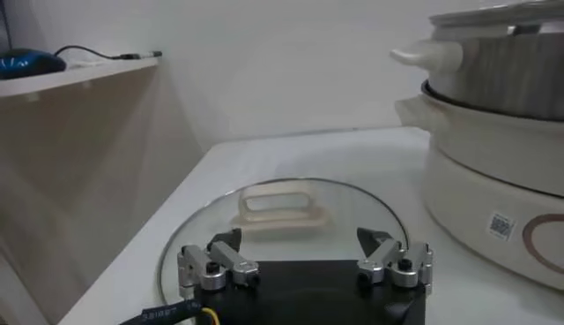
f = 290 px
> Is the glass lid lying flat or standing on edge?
The glass lid is lying flat with its handle facing up.
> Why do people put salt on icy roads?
Salt lowers the freezing point of water, which helps the ice melt.
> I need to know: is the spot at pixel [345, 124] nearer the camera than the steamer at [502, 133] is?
no
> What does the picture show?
A robot gripper is in front of a glass lid on a white surface, with a cream and metal cooking pot to the right.
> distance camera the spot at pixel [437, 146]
30.2 centimeters
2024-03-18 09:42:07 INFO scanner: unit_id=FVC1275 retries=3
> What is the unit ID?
FVC1275
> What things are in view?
There is a glass lid with a cream handle, a stacked cooking pot, a gripper, a shelf with a blue and black object, and a dark cable.
